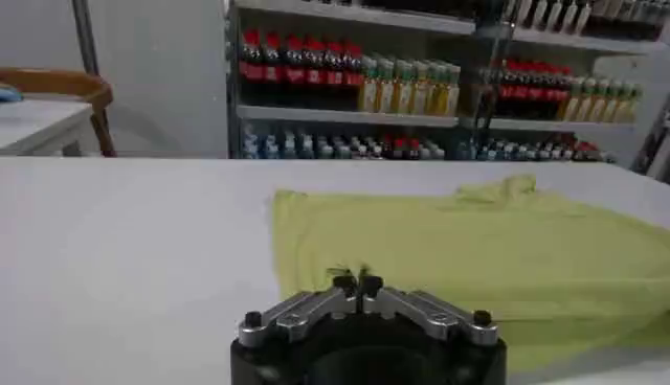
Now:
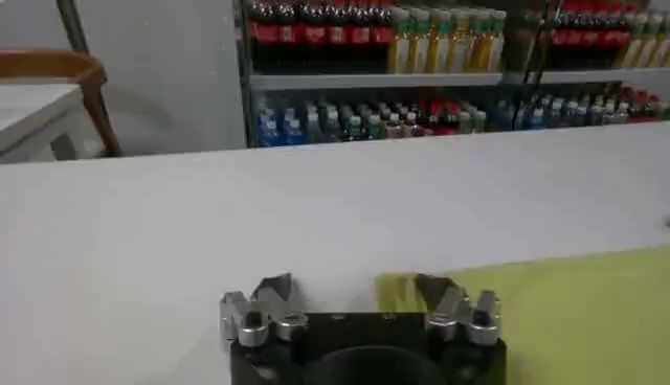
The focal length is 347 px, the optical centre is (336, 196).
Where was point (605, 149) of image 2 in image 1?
[482, 177]
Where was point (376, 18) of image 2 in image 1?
[348, 65]
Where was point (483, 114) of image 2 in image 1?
[442, 151]
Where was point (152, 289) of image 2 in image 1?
[132, 232]
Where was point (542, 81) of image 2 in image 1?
[491, 126]
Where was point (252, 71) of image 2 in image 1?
[239, 102]
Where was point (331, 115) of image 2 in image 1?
[306, 144]
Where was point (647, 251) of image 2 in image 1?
[456, 236]
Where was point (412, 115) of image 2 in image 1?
[379, 148]
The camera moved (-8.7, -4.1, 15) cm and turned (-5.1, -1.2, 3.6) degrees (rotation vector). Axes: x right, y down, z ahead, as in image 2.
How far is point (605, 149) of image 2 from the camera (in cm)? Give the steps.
Match in image 1: (482, 177)
Lens distortion: small
With the camera's turn undone = (482, 177) rotated by (5.1, 1.2, -3.6) degrees = (490, 136)
Shift in x = 490 - 605 = -115 px
Pixels from centre = 490 - 336 = 154 px
Depth = (focal length * move right - pixels from centre * move ahead) / shift = (347 * (-8.7) - 154 * 15) / (-115) = (-3018.9 - 2310) / (-115) = -5328.9 / (-115) = 46.3 cm
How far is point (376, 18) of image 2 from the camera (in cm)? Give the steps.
Match in image 1: (348, 65)
Lens distortion: small
With the camera's turn undone = (348, 65) rotated by (5.1, 1.2, -3.6) degrees = (346, 28)
Shift in x = 346 - 376 = -30 px
Pixels from centre = 346 - 336 = 10 px
Depth = (focal length * move right - pixels from centre * move ahead) / shift = (347 * (-8.7) - 10 * 15) / (-30) = (-3018.9 - 150) / (-30) = -3168.9 / (-30) = 105.6 cm
